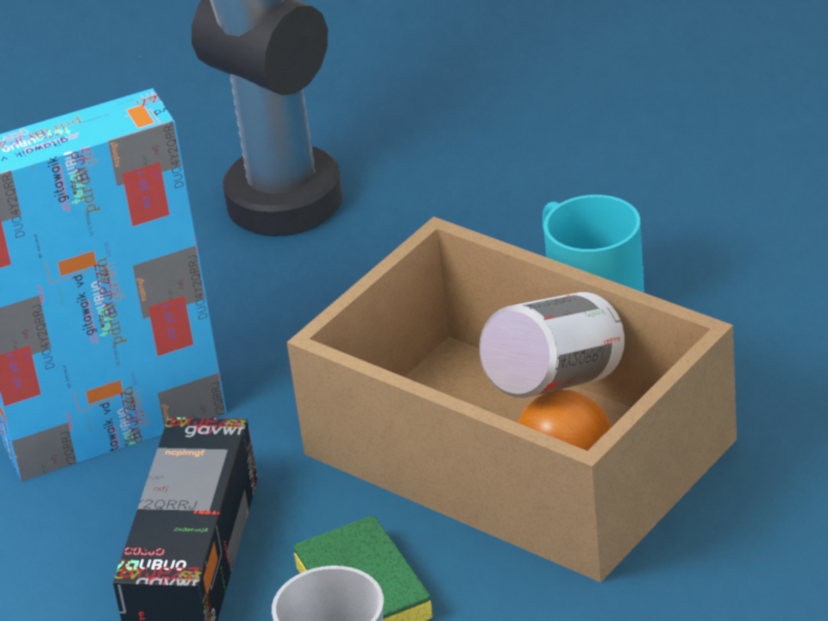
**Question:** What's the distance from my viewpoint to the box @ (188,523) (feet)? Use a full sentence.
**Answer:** The distance from the camera to the box @ (188,523) is 7.2 ft.

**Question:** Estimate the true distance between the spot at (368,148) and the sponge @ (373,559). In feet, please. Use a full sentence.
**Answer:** Measured point to point, the spot at (368,148) and the sponge @ (373,559) are 2.0 ft apart.

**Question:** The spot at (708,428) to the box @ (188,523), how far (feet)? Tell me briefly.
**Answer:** Straight-line distance, the spot at (708,428) to the box @ (188,523): 1.4 ft.

